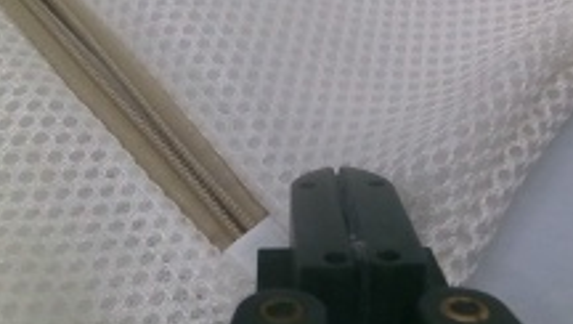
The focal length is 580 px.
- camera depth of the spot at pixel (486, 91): 11.0 cm
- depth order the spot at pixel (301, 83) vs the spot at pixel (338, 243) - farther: The spot at pixel (301, 83)
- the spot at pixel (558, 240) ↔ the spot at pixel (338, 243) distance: 7.2 cm
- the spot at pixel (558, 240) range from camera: 12.8 cm
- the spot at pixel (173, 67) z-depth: 12.8 cm
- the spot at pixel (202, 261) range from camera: 9.7 cm
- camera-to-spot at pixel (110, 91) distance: 12.6 cm
